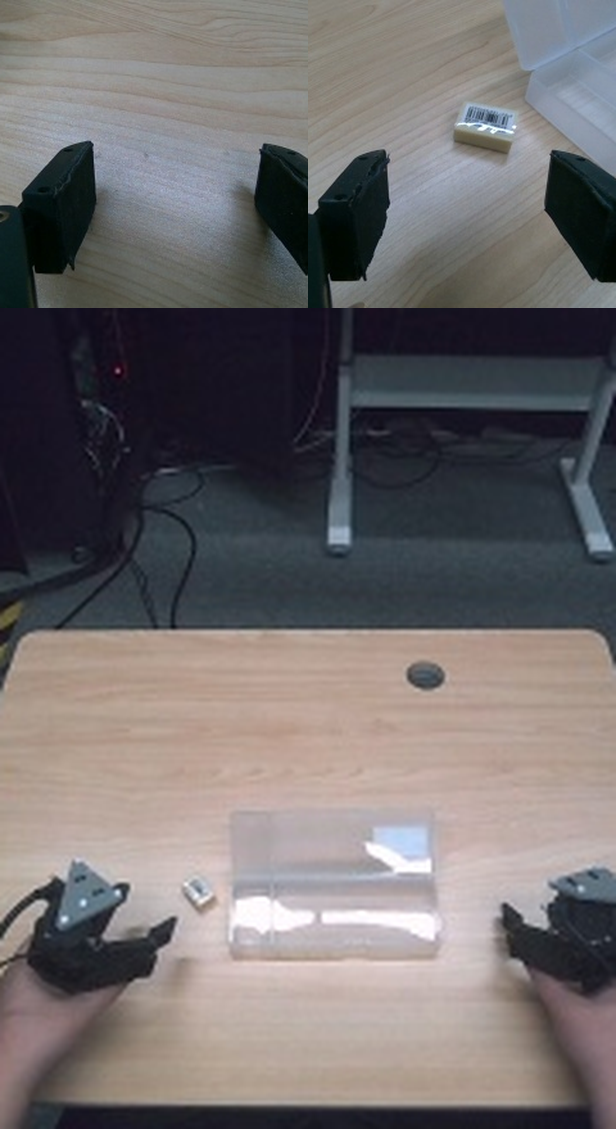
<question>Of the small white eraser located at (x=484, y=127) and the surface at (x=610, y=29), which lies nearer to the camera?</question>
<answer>The small white eraser located at (x=484, y=127).</answer>
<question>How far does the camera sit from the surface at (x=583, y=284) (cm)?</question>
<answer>12.4 centimetres.</answer>
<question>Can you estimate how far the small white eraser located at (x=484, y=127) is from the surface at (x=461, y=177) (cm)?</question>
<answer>2.9 centimetres.</answer>
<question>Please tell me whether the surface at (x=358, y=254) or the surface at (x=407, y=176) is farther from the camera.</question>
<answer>The surface at (x=407, y=176).</answer>
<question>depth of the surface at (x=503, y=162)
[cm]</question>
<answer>15.5 centimetres.</answer>
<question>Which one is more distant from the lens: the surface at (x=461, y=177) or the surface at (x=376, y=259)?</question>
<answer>The surface at (x=461, y=177).</answer>
